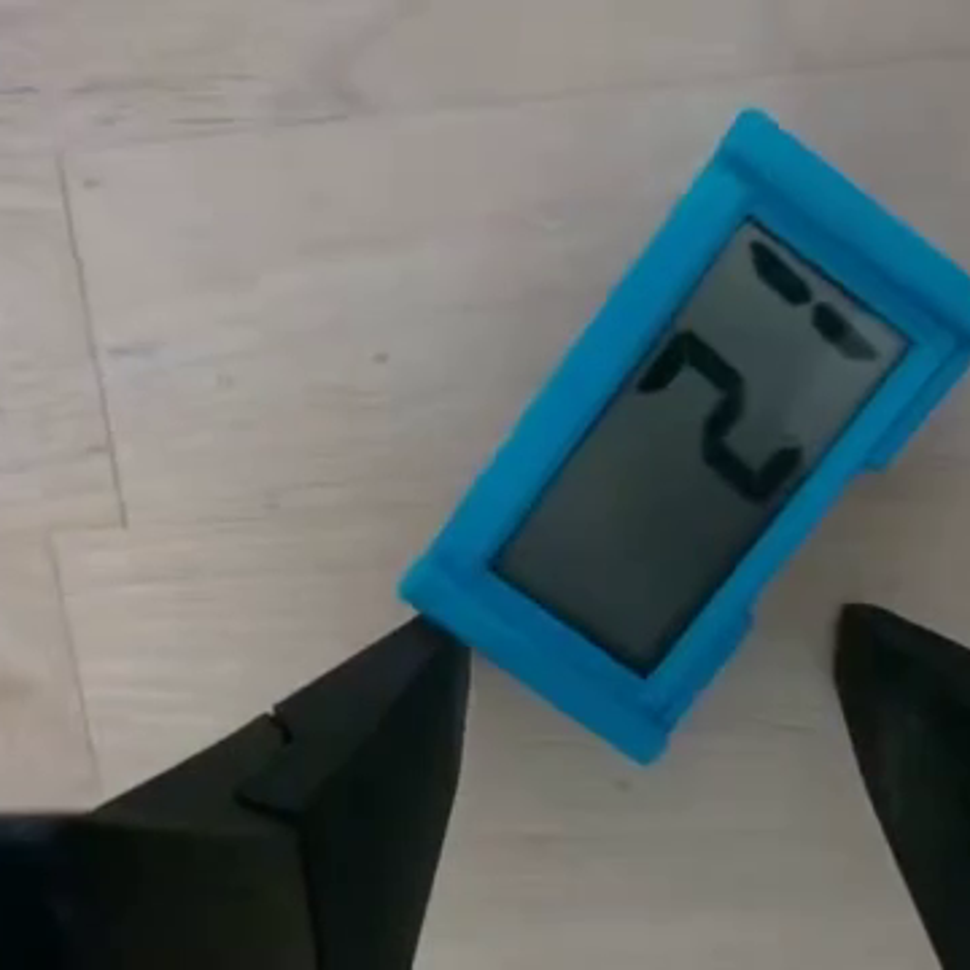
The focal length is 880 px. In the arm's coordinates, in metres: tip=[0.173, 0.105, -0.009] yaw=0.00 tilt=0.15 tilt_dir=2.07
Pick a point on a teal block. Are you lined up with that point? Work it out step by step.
Teal block: pixel (704, 427)
Spot straight below the gripper: (654, 638)
Gap right in the picture ≈ 0.003 m
Gap up in the picture ≈ 0.029 m
Picture right, in the arm's axes = (cos(yaw), sin(yaw)) = (cos(0.00), sin(0.00)) = (1.000, 0.000)
Picture up, in the arm's axes = (-sin(yaw), cos(yaw)) = (0.000, 1.000)
Move = gap right × picture right + gap up × picture up = 0.003 × (1.000, 0.000) + 0.029 × (0.000, 1.000) = (0.003, 0.029) m
New position = tip + move = (0.173, 0.105) + (0.003, 0.029) = (0.176, 0.134) m
Length of the move = √(0.003² + 0.029²) = 0.029 m
Lined up (within 0.02 m)? 0.029 ≥ 0.02, so no
